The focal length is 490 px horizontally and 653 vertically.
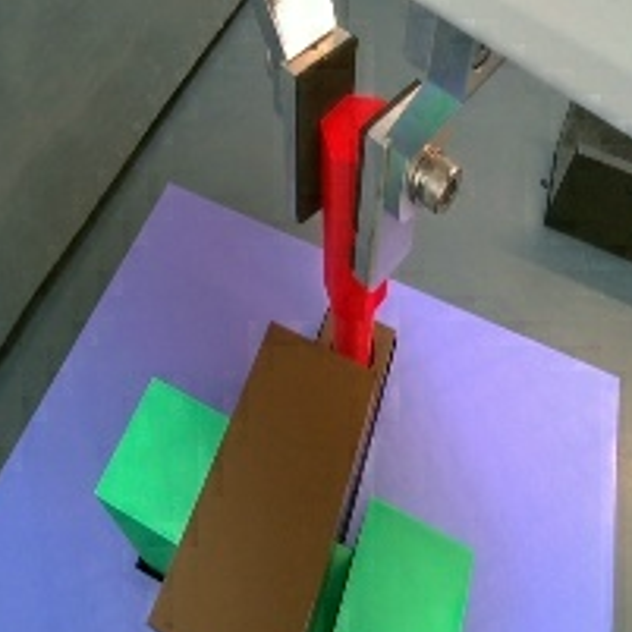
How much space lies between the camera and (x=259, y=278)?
0.236m

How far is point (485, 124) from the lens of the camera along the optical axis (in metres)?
0.374

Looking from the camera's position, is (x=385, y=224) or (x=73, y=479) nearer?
(x=385, y=224)

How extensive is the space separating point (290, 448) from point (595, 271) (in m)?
0.278

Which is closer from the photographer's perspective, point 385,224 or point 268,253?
point 385,224

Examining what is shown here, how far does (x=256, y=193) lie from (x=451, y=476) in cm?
19.9

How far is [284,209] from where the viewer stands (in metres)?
0.329

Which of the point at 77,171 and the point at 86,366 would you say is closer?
the point at 86,366

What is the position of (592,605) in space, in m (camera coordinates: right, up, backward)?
(0.101, -0.080, -0.178)

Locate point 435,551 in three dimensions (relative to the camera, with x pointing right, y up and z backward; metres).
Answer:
(0.032, -0.047, -0.131)

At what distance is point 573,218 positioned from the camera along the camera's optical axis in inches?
12.61

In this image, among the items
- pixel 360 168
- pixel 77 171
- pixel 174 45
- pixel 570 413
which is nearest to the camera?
pixel 360 168

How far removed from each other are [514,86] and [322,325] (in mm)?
273

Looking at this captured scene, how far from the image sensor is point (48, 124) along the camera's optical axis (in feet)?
0.976

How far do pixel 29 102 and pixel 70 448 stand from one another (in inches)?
7.08

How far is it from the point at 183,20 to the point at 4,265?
193mm

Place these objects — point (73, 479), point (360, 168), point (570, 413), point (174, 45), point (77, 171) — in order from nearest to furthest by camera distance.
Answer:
point (360, 168)
point (73, 479)
point (570, 413)
point (77, 171)
point (174, 45)

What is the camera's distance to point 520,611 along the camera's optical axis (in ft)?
0.580

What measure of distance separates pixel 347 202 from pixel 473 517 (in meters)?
0.110

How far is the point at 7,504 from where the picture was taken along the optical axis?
185 millimetres

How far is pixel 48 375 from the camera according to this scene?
0.883ft

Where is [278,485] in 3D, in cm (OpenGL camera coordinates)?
(-0.9, -2.9, -11.2)

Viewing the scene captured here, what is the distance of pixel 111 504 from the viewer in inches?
5.23
